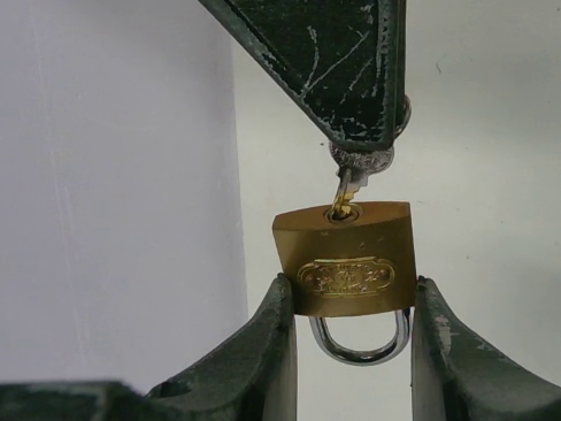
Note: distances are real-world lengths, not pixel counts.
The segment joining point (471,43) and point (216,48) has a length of 0.462 m.
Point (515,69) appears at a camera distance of 0.352 m.
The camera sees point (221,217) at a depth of 0.802 m.
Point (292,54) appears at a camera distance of 0.097 m.
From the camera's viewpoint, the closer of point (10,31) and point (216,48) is point (10,31).
